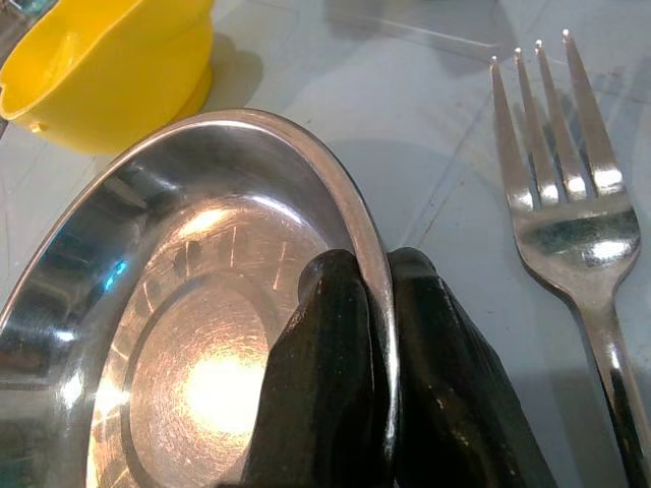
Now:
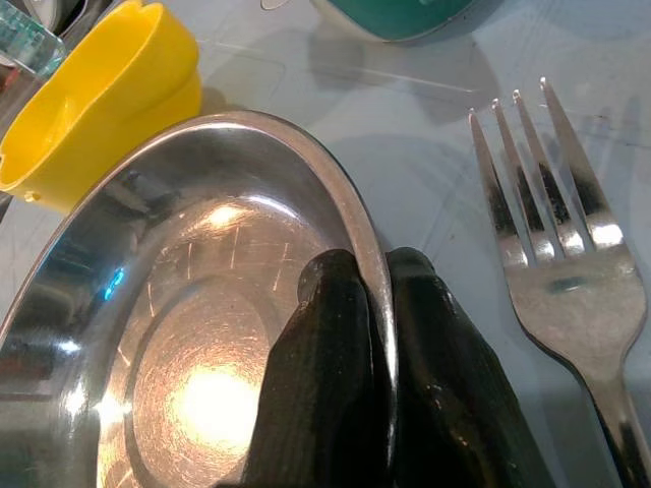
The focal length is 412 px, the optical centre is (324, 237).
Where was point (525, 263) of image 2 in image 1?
[530, 206]
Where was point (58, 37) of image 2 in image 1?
out of view
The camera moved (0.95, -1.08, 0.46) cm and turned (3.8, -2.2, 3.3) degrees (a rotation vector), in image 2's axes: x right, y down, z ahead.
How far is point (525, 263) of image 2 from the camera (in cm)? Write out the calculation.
Match in image 1: (530, 206)
Lens distortion: small
Corrected for the turn = (530, 206) rotated by (-3.8, 2.2, -3.3) degrees = (548, 221)
Disparity in y = 221 - 263 = -42 px
Pixels from centre = 221 - 237 = -16 px
Depth = (focal length × move down - pixels from centre × move ahead) / disparity = (412 × (-1.08) - (-16) × 0.46) / (-42) = (-444.96 - (-7.36)) / (-42) = -437.6 / (-42) = 10.4 cm
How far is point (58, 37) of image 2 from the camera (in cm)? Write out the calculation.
Match in image 1: out of view, so can't triangulate
Depth ≈ 55.8 cm
